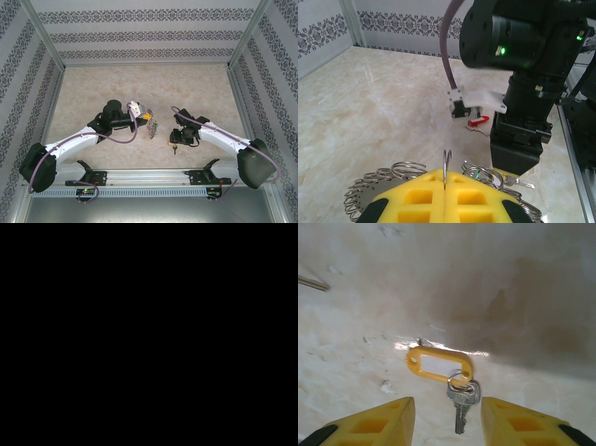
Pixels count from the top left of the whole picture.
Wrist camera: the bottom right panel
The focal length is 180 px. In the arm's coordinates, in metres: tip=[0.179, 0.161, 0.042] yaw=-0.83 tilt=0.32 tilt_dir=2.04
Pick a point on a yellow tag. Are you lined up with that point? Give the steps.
Yellow tag: at (438, 364)
Where the gripper would land: (462, 372)
Error right in the image ~ -0.018 m
Error up in the image ~ 0.003 m
Image right, in the arm's axes = (cos(yaw), sin(yaw)) = (cos(-0.83), sin(-0.83)) = (0.675, -0.738)
Image up, in the arm's axes = (-sin(yaw), cos(yaw)) = (0.738, 0.675)
Move = error right * image right + error up * image up = -0.018 * (0.675, -0.738) + 0.003 * (0.738, 0.675) = (-0.010, 0.015) m
Goal = tip + move = (0.179, 0.161) + (-0.010, 0.015) = (0.169, 0.176) m
Length of the move = sqrt((-0.010)**2 + 0.015**2) = 0.018 m
Lined up (within 0.02 m)? 0.018 < 0.02, so yes
